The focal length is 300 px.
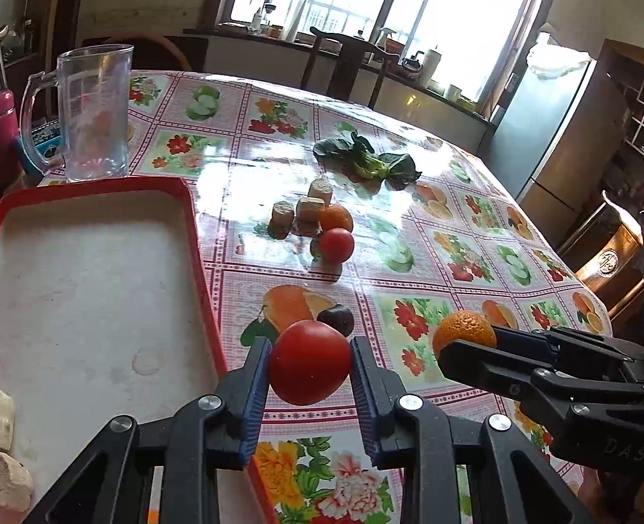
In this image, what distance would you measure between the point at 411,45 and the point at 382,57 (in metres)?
0.328

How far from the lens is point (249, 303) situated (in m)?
0.223

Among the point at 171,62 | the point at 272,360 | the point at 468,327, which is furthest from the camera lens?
the point at 171,62

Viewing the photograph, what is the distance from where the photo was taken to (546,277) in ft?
1.333

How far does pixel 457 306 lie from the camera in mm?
303

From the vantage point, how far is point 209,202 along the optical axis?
11.46 inches

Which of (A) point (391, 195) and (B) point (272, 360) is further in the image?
(A) point (391, 195)

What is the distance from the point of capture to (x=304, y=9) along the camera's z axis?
1186 mm

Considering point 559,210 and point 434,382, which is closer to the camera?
point 434,382

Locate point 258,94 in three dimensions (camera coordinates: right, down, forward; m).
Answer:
(-0.105, -0.282, 0.445)

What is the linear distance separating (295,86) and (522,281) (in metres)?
1.435

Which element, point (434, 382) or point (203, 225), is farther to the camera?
point (203, 225)

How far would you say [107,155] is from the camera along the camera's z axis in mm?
239

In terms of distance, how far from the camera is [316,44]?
3.929 feet

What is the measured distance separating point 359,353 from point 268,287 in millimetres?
146

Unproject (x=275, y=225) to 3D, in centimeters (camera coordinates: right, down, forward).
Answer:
(-4.7, -3.6, 29.8)

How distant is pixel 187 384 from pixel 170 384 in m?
0.011

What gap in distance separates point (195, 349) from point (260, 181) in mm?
227

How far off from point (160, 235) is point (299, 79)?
145.6 cm

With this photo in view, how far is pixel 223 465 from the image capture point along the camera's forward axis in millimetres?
64

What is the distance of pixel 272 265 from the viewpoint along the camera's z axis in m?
0.258

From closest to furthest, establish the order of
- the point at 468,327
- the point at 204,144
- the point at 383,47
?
1. the point at 468,327
2. the point at 204,144
3. the point at 383,47

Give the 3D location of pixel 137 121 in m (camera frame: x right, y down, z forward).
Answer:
(-0.250, -0.194, 0.326)
